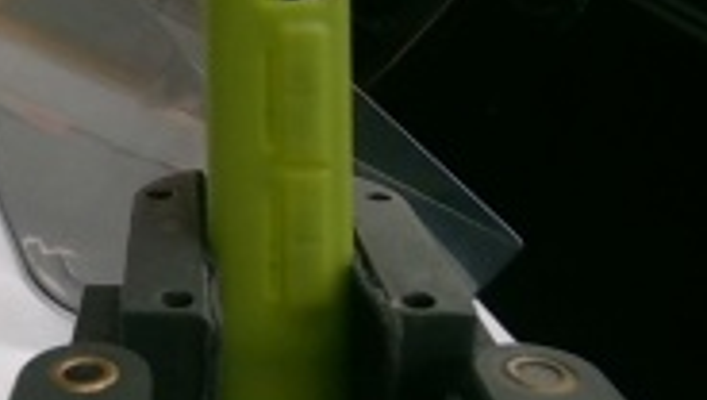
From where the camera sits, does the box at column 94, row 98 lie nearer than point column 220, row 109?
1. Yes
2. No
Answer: 2
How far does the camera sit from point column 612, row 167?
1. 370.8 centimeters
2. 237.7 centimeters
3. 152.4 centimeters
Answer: 3
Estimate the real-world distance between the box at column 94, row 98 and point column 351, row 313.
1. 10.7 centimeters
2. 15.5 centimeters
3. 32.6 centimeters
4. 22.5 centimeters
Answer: 4
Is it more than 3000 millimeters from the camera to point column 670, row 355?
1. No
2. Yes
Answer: 1
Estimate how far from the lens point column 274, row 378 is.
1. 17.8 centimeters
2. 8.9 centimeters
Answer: 2
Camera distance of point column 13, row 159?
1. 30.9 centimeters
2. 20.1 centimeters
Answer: 1
